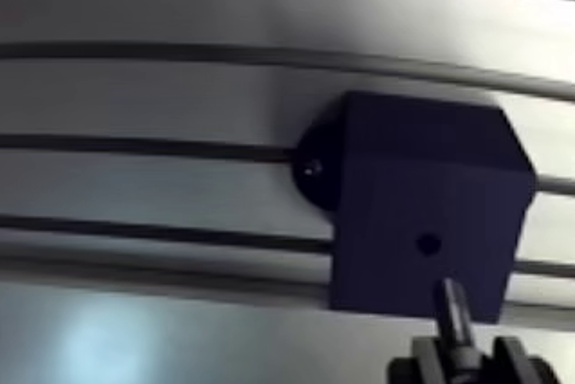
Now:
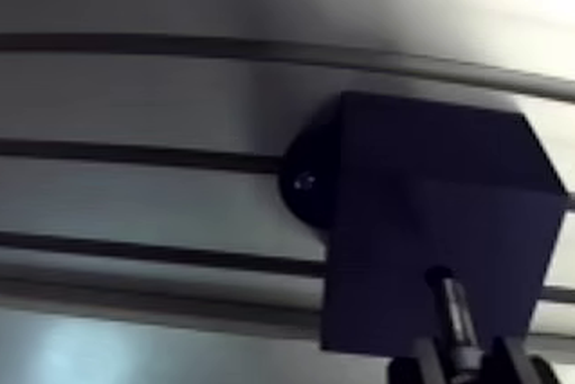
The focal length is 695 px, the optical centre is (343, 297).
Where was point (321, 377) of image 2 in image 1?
[331, 345]
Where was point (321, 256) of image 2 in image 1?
[329, 235]
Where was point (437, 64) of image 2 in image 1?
[427, 66]
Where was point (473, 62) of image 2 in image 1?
[457, 64]
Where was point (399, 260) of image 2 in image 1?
[394, 231]
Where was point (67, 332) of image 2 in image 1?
[97, 307]
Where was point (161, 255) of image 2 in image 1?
[187, 236]
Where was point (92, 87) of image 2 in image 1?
[128, 89]
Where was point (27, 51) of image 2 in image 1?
[70, 57]
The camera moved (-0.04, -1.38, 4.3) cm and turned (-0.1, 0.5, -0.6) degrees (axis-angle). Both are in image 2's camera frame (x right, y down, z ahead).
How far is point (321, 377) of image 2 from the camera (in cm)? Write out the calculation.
Same point in image 1: (331, 345)
Lens distortion: small
Without the rotation = (331, 345) rotated by (0.1, -0.5, 0.6) degrees = (324, 344)
Disparity in y = 344 − 377 = -33 px
Pixels from centre = 344 − 297 = 47 px
Depth = (focal length × move down − pixels from centre × move ahead) / disparity = (695 × (-1.38) − 47 × 4.3) / (-33) = (-959.1 − 202.1) / (-33) = -1161.2 / (-33) = 35.2 cm
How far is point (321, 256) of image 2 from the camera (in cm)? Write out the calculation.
Same point in image 1: (329, 235)
Lens distortion: small
Without the rotation = (329, 235) rotated by (0.1, -0.5, 0.6) degrees = (324, 234)
Disparity in y = 234 − 256 = -22 px
Pixels from centre = 234 − 297 = -63 px
Depth = (focal length × move down − pixels from centre × move ahead) / disparity = (695 × (-1.38) − (-63) × 4.3) / (-22) = (-959.1 − (-270.9)) / (-22) = -688.2 / (-22) = 31.3 cm
